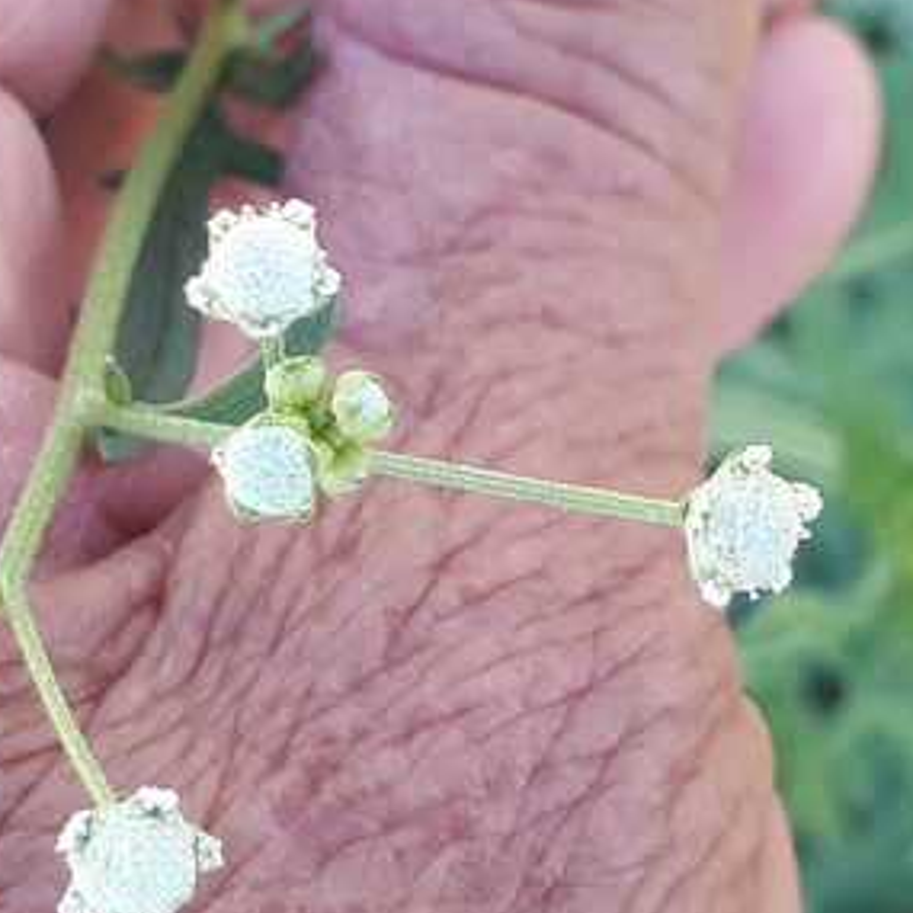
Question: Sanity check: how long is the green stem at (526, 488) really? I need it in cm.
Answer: 1.2 centimeters.

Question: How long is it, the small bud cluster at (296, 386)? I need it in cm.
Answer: 1.2 centimeters.

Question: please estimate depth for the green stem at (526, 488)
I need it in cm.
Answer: 10.1 centimeters.

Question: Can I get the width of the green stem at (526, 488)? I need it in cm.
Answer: 0.1 centimeters.

